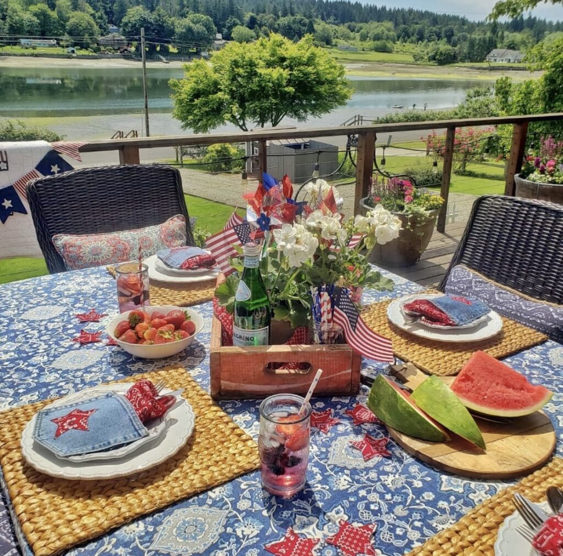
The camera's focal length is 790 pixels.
straight-line distance the woven seagrass placemat at [447, 351] to the white salad plate at [121, 464] = 0.77 m
estimated depth of the white salad plate at [121, 464] = 1.30 m
camera-to-denim pocket napkin at [88, 425] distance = 1.34 m
